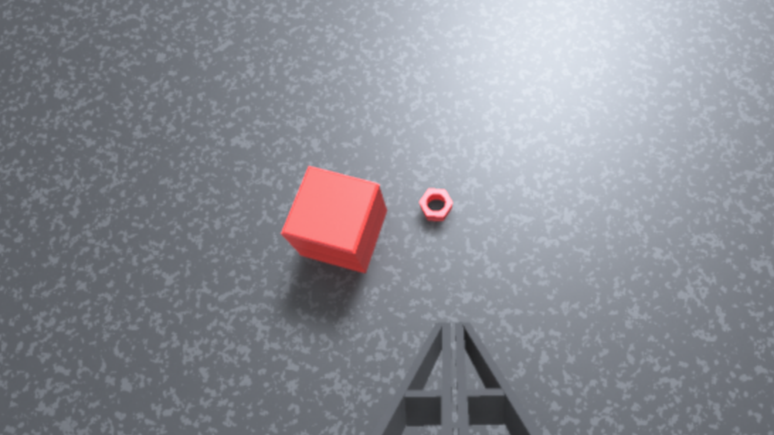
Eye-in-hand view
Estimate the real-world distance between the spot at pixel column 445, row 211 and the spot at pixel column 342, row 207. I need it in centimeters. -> 3.6
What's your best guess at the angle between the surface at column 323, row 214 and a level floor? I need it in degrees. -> 0
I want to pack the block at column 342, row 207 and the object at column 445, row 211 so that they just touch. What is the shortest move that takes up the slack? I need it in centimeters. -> 1.1
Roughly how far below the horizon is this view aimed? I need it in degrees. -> 68
